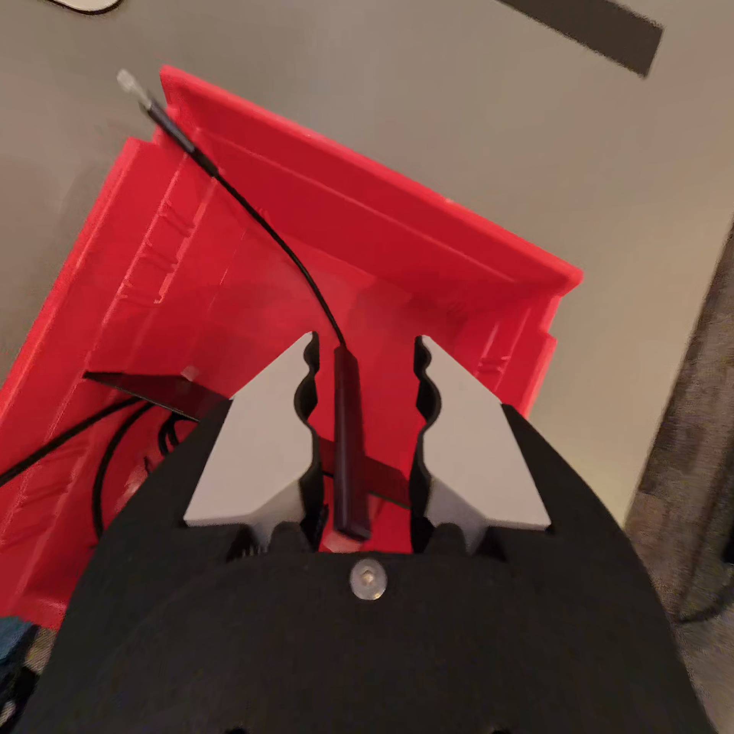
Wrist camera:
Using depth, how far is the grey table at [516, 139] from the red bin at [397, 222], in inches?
The distance is about 6.9 in.
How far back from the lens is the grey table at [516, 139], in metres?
Somewhere near 0.253 m.
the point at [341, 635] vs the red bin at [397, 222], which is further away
The red bin at [397, 222] is more distant.
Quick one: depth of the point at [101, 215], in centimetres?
It's roughly 13.0 cm from the lens.
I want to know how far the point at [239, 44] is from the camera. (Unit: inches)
The camera is 9.3 in from the point at [239, 44].
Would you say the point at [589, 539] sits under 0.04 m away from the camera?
no
